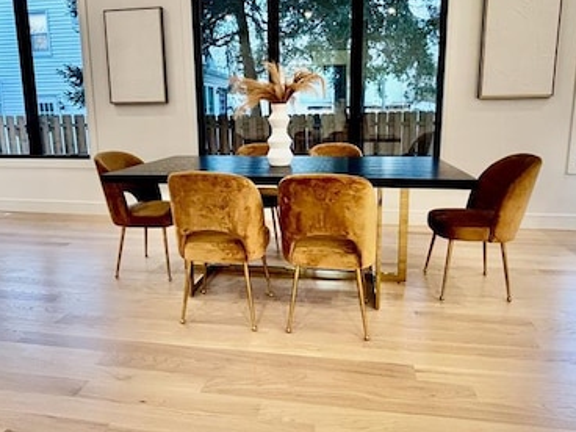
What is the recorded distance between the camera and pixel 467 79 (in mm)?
3614

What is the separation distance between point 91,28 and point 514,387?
4.53 m

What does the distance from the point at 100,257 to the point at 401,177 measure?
7.81ft

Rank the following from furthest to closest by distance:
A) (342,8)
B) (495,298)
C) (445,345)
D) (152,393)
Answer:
(342,8), (495,298), (445,345), (152,393)

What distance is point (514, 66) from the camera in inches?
137

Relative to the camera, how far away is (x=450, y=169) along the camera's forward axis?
94.9 inches

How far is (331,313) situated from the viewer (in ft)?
7.75

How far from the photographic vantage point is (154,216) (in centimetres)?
274

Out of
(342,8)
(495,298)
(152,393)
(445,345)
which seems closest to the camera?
(152,393)

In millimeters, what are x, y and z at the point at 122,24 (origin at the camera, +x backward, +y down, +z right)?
(-3888, -1929, -1651)

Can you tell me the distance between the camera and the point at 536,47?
3.40 metres

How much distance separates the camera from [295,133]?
13.4ft

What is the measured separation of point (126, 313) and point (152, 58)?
106 inches

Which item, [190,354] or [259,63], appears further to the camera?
[259,63]

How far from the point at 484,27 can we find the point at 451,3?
353mm

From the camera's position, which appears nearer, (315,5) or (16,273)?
(16,273)

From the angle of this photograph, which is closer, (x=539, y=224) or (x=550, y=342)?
(x=550, y=342)

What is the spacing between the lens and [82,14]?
3.96 metres

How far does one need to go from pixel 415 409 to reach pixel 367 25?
129 inches

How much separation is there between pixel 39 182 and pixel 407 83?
4.08 meters

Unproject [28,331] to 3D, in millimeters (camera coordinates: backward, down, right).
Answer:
(-2183, 593, -1364)

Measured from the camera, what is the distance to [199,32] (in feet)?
12.8

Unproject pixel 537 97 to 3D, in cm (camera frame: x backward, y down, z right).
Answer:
(-355, -106, 220)
